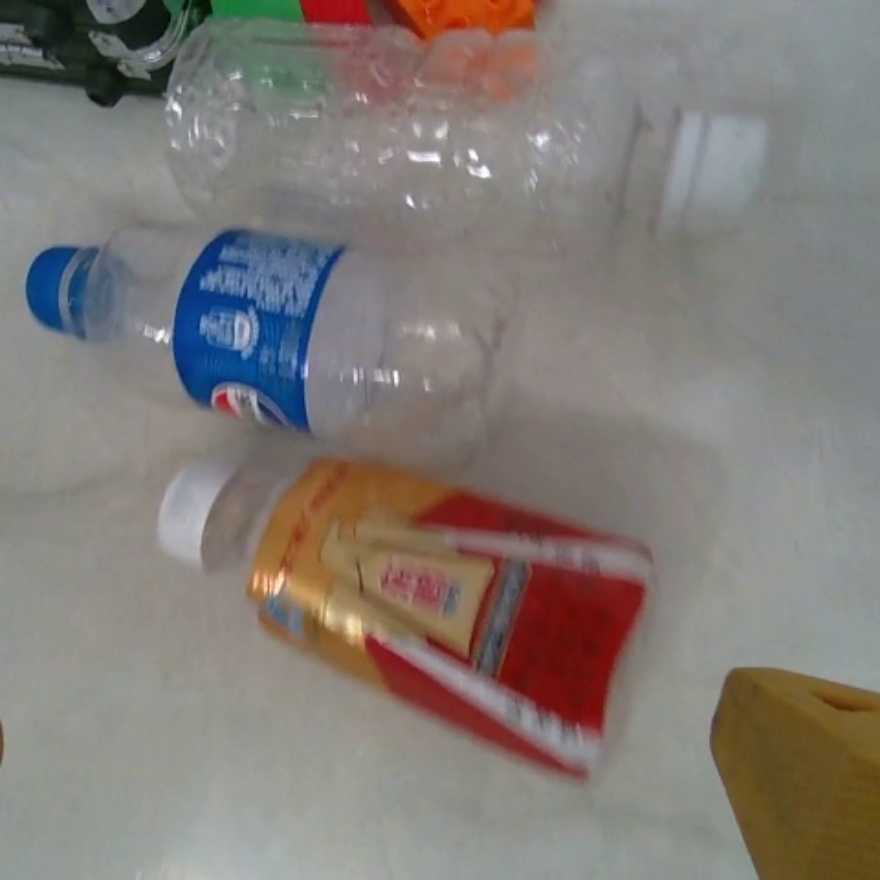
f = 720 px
### Would the claim 'the blue cap near (55, 279) sits to the left of the white cap near (721, 151) from the camera's view' be a mistake?
No.

### Suppose the white cap near (721, 151) was accidentally set down in the blue cap near (55, 279)'s spot. To return it, should it go left or right in this view?
Right.

